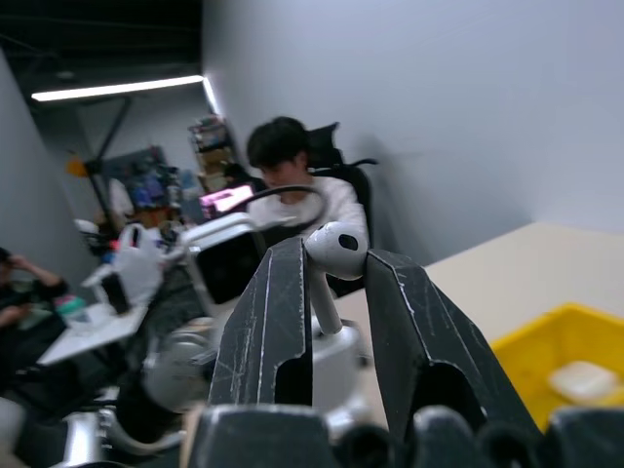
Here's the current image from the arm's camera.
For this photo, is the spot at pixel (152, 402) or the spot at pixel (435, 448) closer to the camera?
spot at pixel (435, 448)
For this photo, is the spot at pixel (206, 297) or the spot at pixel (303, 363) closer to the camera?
spot at pixel (303, 363)
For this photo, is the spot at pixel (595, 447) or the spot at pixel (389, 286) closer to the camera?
spot at pixel (595, 447)
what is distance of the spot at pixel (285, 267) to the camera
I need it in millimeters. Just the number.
79
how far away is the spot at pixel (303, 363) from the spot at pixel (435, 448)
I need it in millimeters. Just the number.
22
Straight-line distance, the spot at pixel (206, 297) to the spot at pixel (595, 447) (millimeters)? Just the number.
214
